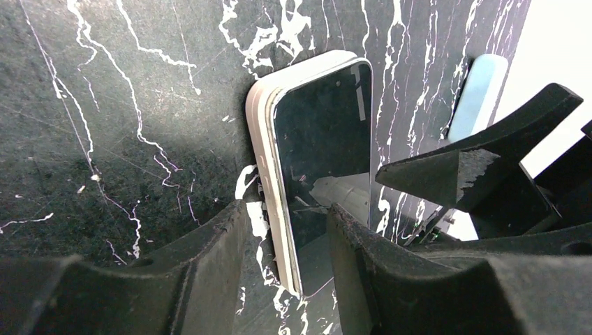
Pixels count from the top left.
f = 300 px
Is the phone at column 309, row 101 to the gripper's left or to its right?
[A] right [B] left

[A] right

Along the approach direction, how far must the gripper still advance to reach the phone?
[A] 3.0 centimeters [B] 6.4 centimeters

[A] 3.0 centimeters

